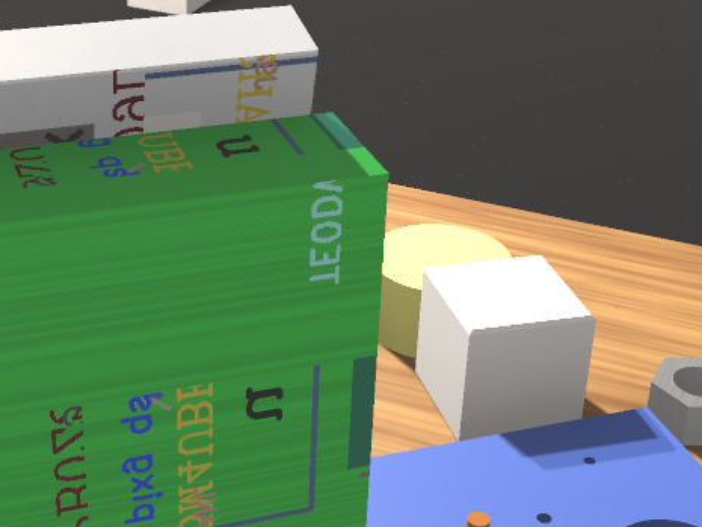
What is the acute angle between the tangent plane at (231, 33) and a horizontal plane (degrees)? about 12°
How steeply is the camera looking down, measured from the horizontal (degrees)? about 29°
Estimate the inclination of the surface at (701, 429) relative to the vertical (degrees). about 0°
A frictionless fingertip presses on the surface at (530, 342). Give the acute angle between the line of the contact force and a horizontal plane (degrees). about 0°
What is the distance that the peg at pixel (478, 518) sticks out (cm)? about 2.4 centimeters
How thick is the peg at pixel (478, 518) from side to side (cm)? about 0.7 centimeters
